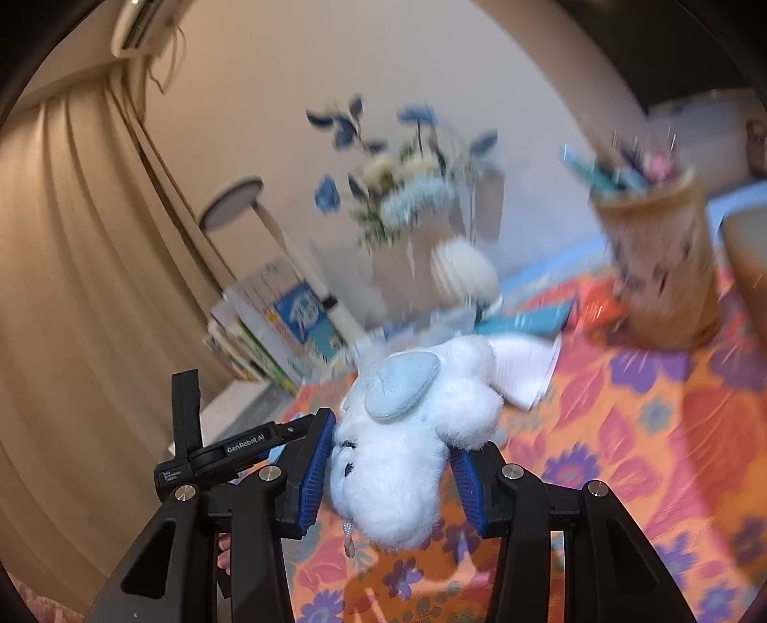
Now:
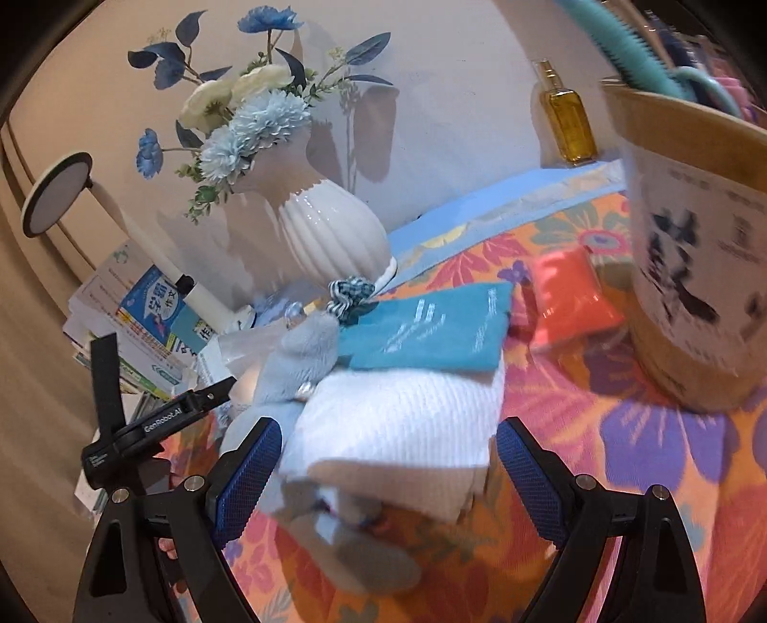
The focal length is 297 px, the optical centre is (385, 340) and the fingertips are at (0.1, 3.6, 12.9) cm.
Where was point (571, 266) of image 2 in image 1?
[601, 289]
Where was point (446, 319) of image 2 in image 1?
[532, 323]
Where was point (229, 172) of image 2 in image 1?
[404, 226]
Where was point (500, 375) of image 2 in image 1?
[557, 345]
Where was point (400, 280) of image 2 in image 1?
[505, 306]
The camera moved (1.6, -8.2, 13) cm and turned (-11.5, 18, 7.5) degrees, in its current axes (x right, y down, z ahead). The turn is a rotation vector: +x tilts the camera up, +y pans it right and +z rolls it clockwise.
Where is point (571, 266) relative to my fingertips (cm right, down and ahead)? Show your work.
In image 1: (601, 289)
Lens distortion: too large to triangulate
Depth by eye ≈ 13.5 cm
Right of the camera ≈ 10.2 cm
Down from the camera ≈ -4.0 cm
From the fingertips = (right, down, depth) - fingertips = (10.2, -4.0, 13.5) - (0.1, 3.6, 12.9) = (10.1, -7.6, 0.6) cm
Would closing now pinch that exact spot? no
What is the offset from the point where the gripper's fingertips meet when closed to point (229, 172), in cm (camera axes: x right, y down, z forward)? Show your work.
In image 1: (404, 226)
Lens distortion: too large to triangulate
Depth by eye ≈ 18.4 cm
Right of the camera ≈ -12.4 cm
Down from the camera ≈ -13.4 cm
From the fingertips = (right, down, depth) - fingertips = (-12.4, -13.4, 18.4) - (0.1, 3.6, 12.9) = (-12.5, -17.0, 5.5) cm
Would closing now pinch that exact spot? no
